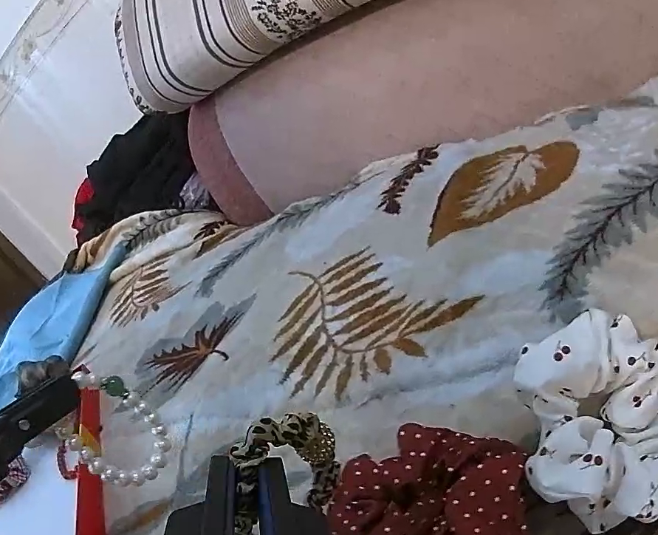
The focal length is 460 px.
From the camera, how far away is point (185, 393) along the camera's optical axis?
0.346 m

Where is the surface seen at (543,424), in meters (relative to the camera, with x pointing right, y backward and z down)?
(0.095, -0.171, 0.061)

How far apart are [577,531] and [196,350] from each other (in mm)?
347

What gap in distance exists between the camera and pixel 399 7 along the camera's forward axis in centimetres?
45.1

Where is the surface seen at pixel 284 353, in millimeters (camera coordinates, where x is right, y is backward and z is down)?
(-33, -331, 64)

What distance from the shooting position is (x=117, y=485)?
0.295m

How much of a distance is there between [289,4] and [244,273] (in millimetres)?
304

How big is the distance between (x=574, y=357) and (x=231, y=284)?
37.4 cm

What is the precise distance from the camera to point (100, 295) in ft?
2.078

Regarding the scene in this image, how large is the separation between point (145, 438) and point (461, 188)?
13.33 inches

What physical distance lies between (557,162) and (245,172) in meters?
0.406

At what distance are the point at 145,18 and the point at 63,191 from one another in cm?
74.2

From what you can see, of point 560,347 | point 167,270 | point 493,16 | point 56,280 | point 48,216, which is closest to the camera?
point 560,347

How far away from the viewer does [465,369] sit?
0.781 ft

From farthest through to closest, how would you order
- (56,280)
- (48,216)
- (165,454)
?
(48,216) → (56,280) → (165,454)

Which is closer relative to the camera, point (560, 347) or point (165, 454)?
point (560, 347)

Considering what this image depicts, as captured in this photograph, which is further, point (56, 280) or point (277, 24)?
point (56, 280)

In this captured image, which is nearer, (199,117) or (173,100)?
(173,100)

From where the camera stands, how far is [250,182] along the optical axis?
2.011 feet

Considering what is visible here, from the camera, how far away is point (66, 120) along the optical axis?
3.088 ft

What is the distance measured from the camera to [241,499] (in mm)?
104

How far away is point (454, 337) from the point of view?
26.0 centimetres

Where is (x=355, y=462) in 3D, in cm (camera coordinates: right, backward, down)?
(1.4, -19.4, 8.7)
